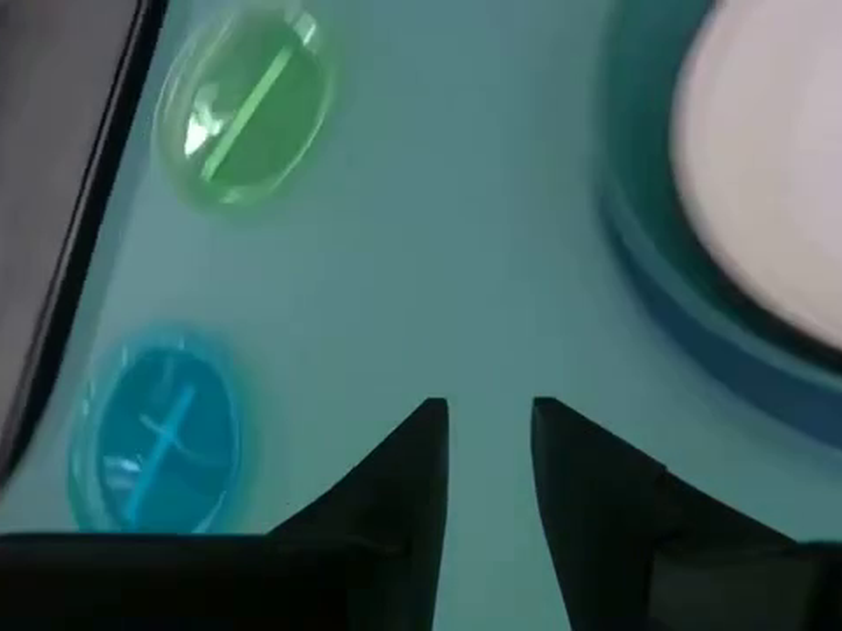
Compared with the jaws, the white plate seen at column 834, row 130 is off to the right.
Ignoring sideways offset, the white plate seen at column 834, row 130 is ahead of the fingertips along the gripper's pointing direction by 0.14m.
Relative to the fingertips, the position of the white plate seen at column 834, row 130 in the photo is higher.
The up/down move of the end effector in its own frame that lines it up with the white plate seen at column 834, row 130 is 0.05m up.
